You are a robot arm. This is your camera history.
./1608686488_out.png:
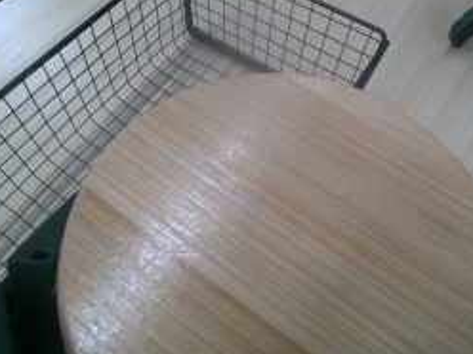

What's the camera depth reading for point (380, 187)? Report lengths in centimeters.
7.0 centimeters

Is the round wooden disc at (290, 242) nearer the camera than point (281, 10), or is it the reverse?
The round wooden disc at (290, 242)

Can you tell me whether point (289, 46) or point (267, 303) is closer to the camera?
Point (267, 303)

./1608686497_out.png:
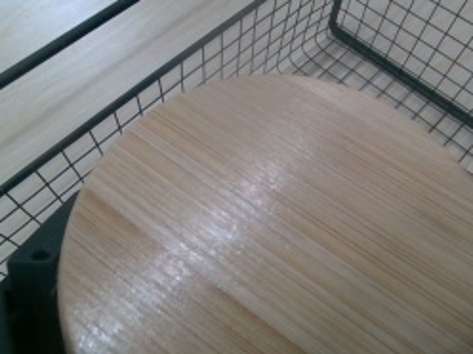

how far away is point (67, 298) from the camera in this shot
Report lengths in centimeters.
6.0 centimeters

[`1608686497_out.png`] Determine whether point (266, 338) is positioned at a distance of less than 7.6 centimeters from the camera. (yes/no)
Yes

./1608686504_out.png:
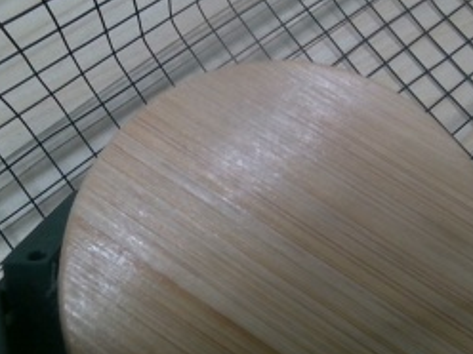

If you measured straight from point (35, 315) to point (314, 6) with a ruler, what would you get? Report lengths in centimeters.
15.9 centimeters

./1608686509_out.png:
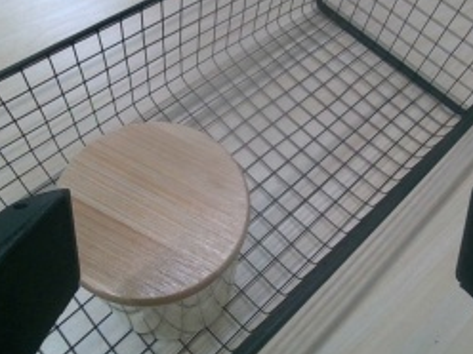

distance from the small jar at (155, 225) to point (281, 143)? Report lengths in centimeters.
14.6 centimeters

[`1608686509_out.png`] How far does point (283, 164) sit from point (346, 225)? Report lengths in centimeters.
5.2 centimeters

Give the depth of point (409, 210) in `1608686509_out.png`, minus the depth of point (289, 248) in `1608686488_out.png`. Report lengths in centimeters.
18.7 centimeters

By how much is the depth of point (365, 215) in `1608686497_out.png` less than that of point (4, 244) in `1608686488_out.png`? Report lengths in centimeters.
18.1 centimeters

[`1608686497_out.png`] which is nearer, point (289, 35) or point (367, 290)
Point (367, 290)

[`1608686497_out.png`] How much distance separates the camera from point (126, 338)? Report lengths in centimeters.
5.8 centimeters

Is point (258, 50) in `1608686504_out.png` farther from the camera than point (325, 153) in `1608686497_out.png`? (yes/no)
Yes

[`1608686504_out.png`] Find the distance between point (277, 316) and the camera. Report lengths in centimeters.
5.7 centimeters

